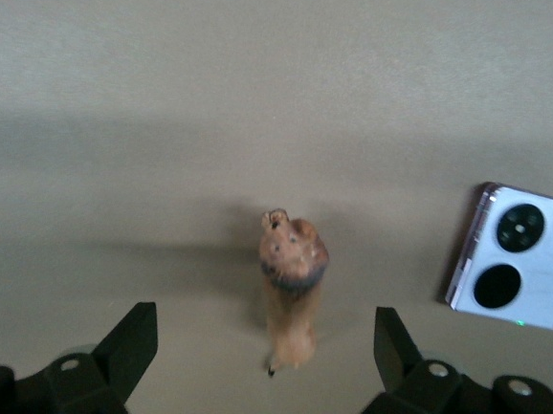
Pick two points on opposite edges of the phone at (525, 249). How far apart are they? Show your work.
Physical size ≈ 8.2 cm
Edges: (502, 318), (544, 195)
Size in the image = √((544 − 502)² + (318 − 195)²) = 130 px
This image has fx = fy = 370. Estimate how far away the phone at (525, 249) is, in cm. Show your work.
Distance = focal length × physical size ÷ size in the image = 370 × 8.2 ÷ 130 = 23.3 cm
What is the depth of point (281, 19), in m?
0.208
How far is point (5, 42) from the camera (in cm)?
20.2
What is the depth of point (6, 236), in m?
0.222
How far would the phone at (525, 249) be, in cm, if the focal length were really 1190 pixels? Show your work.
Distance = focal length × physical size ÷ size in the image = 1190 × 8.2 ÷ 130 = 75.1 cm
